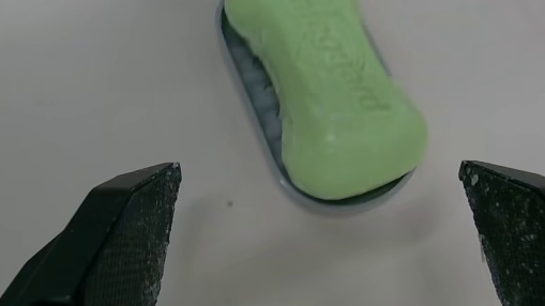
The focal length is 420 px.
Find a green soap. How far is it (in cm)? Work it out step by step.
Location: (328, 75)
Edges: (255, 114), (377, 52)
Size in the image = sqrt((377 - 255)**2 + (114 - 52)**2) = 137 px
Actual size ~ 4.8 cm
Distance = focal length * actual size / size in the image = 420 * 4.8 / 137 = 14.7 cm
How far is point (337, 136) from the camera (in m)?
0.13
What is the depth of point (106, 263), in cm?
6.3
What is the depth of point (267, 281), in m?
0.13
